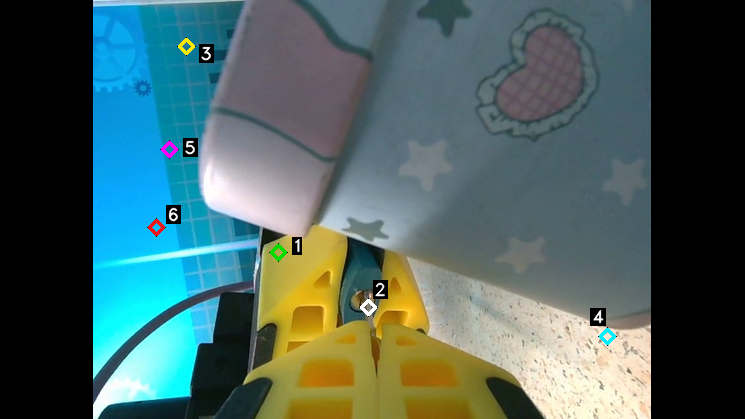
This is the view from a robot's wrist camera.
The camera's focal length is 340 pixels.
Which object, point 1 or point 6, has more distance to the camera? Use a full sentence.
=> Of point 1 and point 6, the more distant from the viewpoint is point 6.
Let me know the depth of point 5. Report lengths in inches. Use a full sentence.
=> From the viewpoint of this photo, point 5 is 26.0 inches away.
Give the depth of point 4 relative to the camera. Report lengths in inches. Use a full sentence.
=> The z-distance from the camera to point 4 is 5.4 inches.
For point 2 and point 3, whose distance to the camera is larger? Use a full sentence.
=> As for point 2 and point 3, the farther away is point 3.
